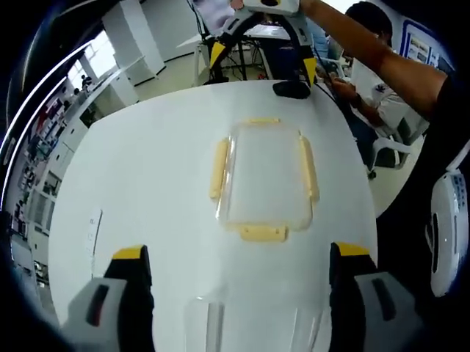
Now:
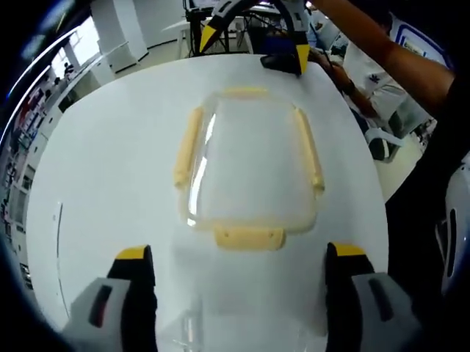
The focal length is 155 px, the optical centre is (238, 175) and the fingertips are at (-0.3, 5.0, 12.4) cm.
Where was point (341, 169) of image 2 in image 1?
[334, 183]
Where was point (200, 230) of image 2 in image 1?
[229, 229]
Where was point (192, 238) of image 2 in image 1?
[223, 235]
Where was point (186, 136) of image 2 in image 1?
[217, 162]
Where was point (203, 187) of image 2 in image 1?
[232, 199]
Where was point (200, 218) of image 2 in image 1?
[229, 221]
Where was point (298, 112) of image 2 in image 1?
[301, 140]
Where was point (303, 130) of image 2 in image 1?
[304, 154]
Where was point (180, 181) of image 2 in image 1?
[215, 196]
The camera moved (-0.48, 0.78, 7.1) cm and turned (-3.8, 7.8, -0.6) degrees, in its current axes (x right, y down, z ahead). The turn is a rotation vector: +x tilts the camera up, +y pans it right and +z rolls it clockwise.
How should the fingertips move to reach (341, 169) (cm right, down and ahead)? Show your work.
In image 1: (334, 183)
Lens distortion: large, but it mostly cancels out here
Without the rotation = (334, 183) rotated by (3.8, -7.8, 0.6) degrees = (307, 173)
Shift in x = 307 - 341 = -34 px
Pixels from centre = 307 - 238 = 69 px
Depth = (focal length · move right - pixels from centre · move ahead) / shift = (155 · (-0.48) - 69 · 7.1) / (-34) = (-74.4 - 489.9) / (-34) = -564.3 / (-34) = 16.6 cm
Right of the camera ≈ 13.1 cm
Down from the camera ≈ -0.7 cm
Offset = (right, down, depth) - fingertips = (13.1, -0.7, 16.6) - (-0.3, 5.0, 12.4) = (13.4, -5.7, 4.2) cm
Is that point where the fingertips would close? no
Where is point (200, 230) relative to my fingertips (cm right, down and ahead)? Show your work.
In image 1: (229, 229)
Lens distortion: small
Without the rotation = (229, 229) rotated by (3.8, -7.8, 0.6) degrees = (207, 218)
Shift in y = 218 - 230 = -12 px
Pixels from centre = 218 - 175 = 43 px
Depth = (focal length · move down - pixels from centre · move ahead) / shift = (155 · 0.78 - 43 · 7.1) / (-12) = (120.9 - 305.3) / (-12) = -184.4 / (-12) = 15.4 cm
Right of the camera ≈ -4.1 cm
Down from the camera ≈ 5.9 cm
Offset = (right, down, depth) - fingertips = (-4.1, 5.9, 15.4) - (-0.3, 5.0, 12.4) = (-3.8, 0.9, 3.0) cm
Is that point where the fingertips would close? no
